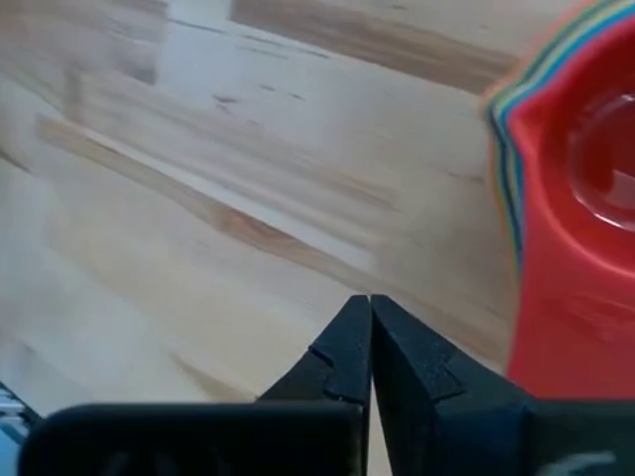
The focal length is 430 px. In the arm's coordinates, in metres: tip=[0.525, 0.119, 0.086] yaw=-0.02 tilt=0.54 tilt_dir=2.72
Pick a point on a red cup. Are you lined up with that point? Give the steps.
Red cup: at (629, 225)
Spot straight below the gripper: (452, 255)
Error right in the picture ≈ 0.058 m
Error up in the picture ≈ 0.020 m
Picture right, in the arm's axes = (cos(yaw), sin(yaw)) = (cos(-0.02), sin(-0.02)) = (1.000, -0.020)
Picture up, in the arm's axes = (-sin(yaw), cos(yaw)) = (0.020, 1.000)
Move = error right × picture right + error up × picture up = 0.058 × (1.000, -0.020) + 0.020 × (0.020, 1.000) = (0.058, 0.019) m
Target = tip + move = (0.525, 0.119) + (0.058, 0.019) = (0.583, 0.138) m
Length of the move = √(0.058² + 0.019²) = 0.061 m
Lined up (within 0.02 m)? 0.061 ≥ 0.02, so no
